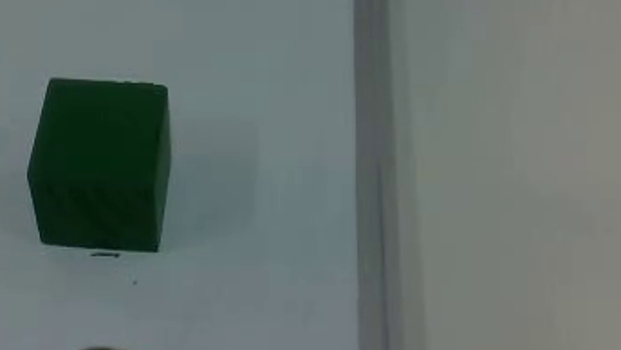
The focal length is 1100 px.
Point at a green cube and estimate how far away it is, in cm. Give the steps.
Position in the image: (100, 159)
Endpoints: (92, 248), (105, 82)
Span in the image = √((105 - 92)² + (248 - 82)²) = 167 px
Actual span ≈ 6.7 cm
Depth = focal length · actual span / span in the image = 1100 · 6.7 / 167 = 44.1 cm
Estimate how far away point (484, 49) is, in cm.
51.3
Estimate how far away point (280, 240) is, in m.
0.445
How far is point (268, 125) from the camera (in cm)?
48.6
